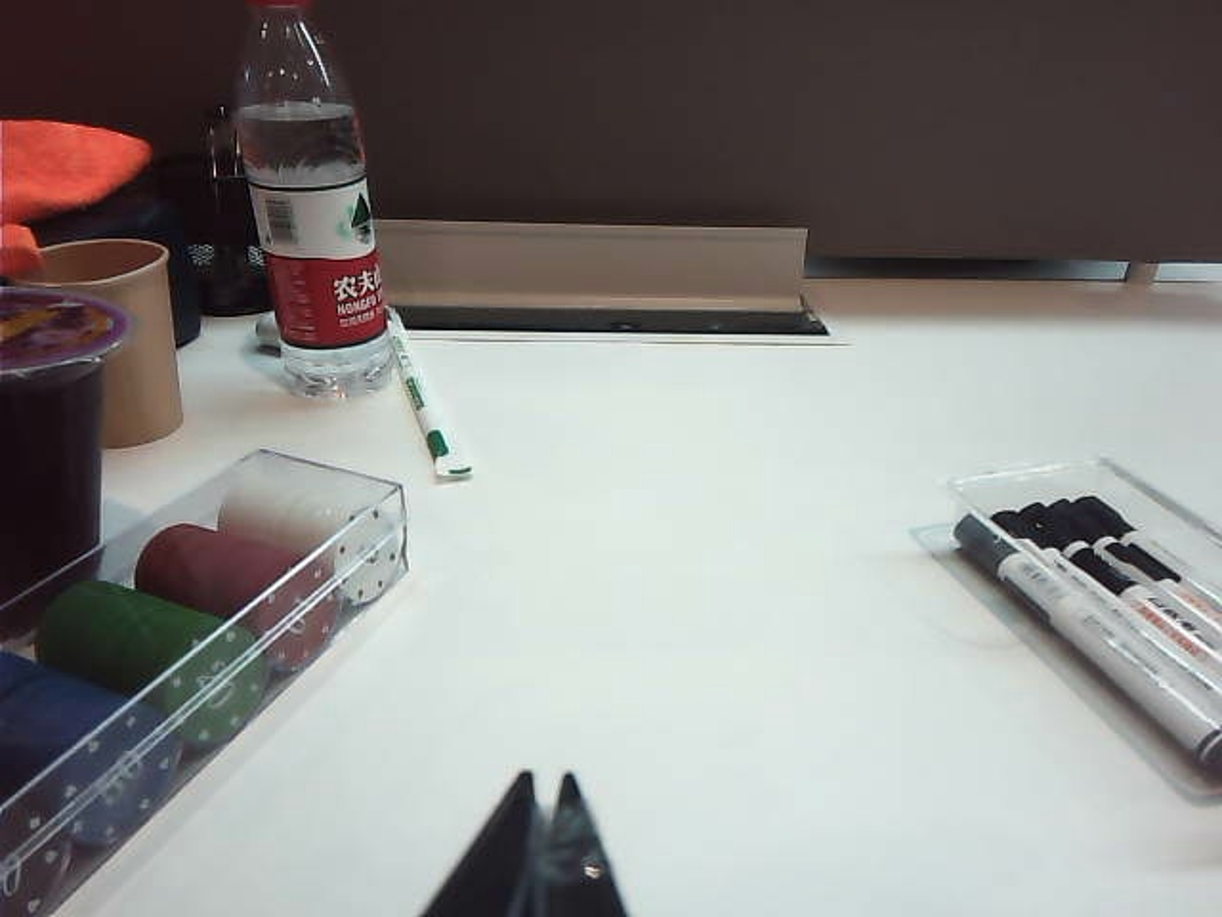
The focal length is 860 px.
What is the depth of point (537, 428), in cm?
50.0
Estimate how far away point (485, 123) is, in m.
0.676
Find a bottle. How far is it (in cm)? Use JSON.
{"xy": [310, 213], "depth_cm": 47.3}
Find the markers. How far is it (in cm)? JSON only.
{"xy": [1108, 612], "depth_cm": 34.0}
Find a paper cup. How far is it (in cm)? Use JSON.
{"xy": [146, 367], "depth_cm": 46.1}
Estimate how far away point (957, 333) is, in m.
0.650
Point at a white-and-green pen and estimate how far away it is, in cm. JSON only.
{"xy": [426, 398], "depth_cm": 51.8}
